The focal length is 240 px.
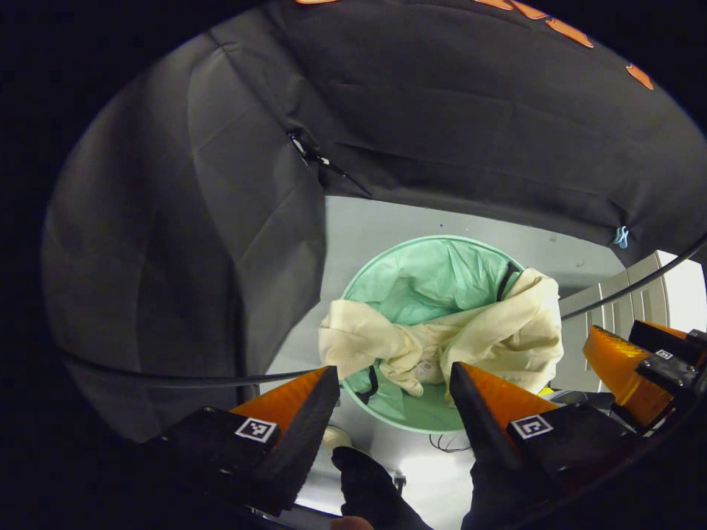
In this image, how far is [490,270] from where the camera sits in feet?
1.410

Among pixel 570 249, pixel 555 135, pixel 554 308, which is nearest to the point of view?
pixel 554 308

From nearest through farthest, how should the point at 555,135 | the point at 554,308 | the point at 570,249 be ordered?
the point at 554,308
the point at 555,135
the point at 570,249

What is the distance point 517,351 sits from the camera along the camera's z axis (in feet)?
1.127

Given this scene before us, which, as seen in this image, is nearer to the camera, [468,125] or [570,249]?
[468,125]

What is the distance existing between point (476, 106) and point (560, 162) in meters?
0.389

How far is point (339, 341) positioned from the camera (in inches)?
15.37

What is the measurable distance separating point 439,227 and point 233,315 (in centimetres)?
92.4

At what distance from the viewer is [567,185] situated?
580mm

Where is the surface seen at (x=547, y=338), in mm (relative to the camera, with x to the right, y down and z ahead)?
(328, 146, 285)

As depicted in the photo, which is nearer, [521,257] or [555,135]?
[555,135]

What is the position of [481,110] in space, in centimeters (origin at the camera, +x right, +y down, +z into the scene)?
(33.6, -51.1, 45.9)

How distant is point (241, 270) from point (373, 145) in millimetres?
653

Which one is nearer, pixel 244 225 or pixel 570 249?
pixel 244 225

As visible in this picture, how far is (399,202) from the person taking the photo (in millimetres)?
1015

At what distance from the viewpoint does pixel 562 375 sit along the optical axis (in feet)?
1.782

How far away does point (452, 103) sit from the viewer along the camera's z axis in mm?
471

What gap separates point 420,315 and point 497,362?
33.4cm

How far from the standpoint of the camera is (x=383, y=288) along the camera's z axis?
0.502 metres

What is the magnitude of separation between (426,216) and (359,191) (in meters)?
0.329

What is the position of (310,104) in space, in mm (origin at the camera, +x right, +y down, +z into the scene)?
(-167, -582, 583)

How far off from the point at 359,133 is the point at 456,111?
32.9 cm

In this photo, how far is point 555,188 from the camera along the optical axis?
2.053 feet
